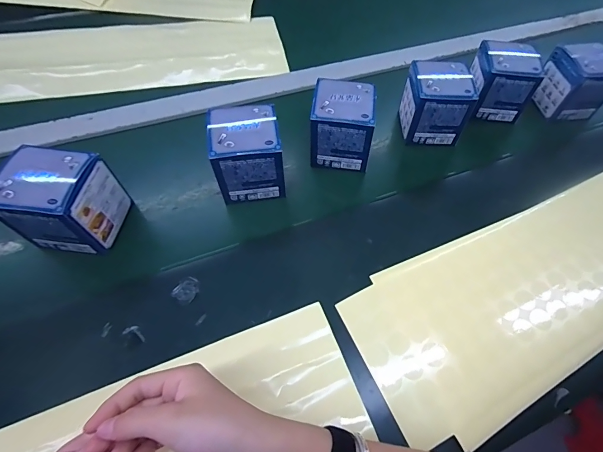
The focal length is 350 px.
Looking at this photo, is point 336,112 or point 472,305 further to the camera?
point 336,112

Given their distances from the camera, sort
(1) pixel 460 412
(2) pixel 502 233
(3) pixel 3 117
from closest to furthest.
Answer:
1. (1) pixel 460 412
2. (2) pixel 502 233
3. (3) pixel 3 117

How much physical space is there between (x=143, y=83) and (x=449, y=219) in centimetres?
52.9

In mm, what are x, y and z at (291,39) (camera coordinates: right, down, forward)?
(-15, -349, 662)

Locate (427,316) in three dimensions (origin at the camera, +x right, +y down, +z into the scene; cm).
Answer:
(14.4, 10.3, 38.3)

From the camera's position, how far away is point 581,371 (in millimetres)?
355

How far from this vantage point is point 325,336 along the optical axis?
376 millimetres

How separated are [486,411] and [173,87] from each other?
0.623m

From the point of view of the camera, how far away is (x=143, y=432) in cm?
23.8

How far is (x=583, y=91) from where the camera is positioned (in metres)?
0.506

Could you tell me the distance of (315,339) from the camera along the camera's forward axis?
0.375 m

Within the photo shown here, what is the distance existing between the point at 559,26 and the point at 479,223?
23.22 inches

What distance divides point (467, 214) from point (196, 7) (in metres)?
0.627

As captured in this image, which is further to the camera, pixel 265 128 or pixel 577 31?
pixel 577 31

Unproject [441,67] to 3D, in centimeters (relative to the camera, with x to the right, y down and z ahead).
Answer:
(20.6, -23.1, 49.0)

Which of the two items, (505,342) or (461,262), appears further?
(461,262)

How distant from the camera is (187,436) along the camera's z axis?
23.2cm

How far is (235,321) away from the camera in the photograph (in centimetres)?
39.5

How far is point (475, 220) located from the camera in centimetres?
45.9

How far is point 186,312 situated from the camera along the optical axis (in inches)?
15.81

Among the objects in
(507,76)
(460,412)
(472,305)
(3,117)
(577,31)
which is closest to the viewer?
(460,412)

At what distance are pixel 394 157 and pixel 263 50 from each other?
0.317m

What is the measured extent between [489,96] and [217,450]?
571mm
